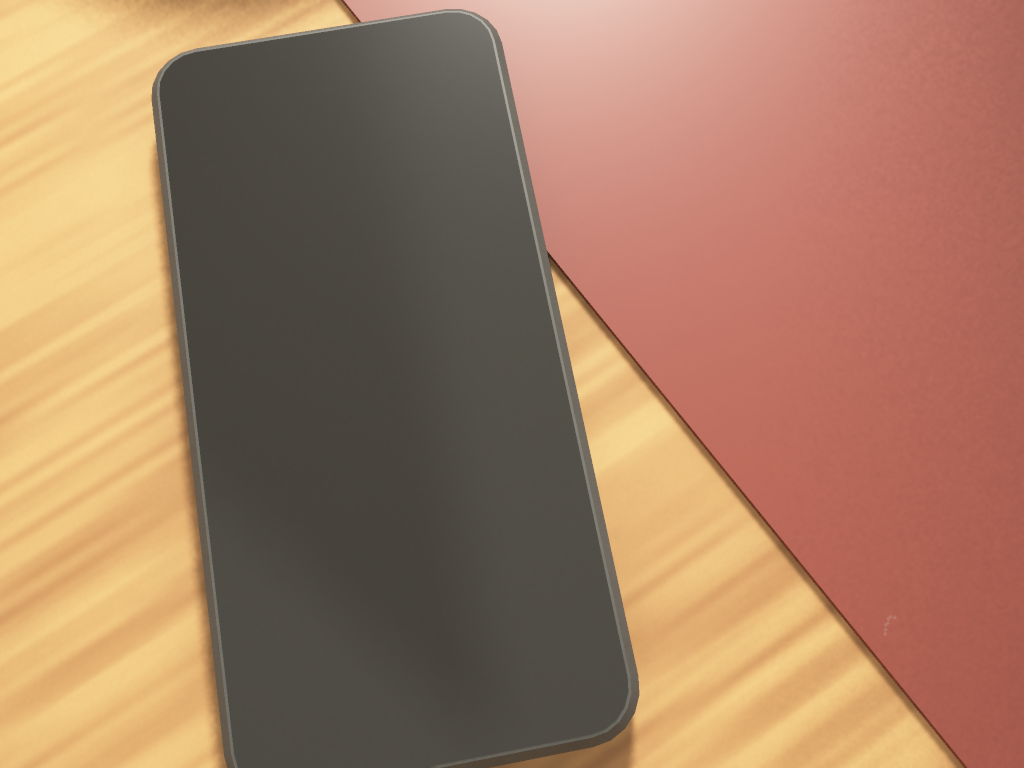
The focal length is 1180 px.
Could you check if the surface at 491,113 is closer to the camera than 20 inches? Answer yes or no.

yes

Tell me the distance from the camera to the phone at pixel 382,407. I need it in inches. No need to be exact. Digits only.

8

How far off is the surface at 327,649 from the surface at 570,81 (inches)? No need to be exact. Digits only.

5

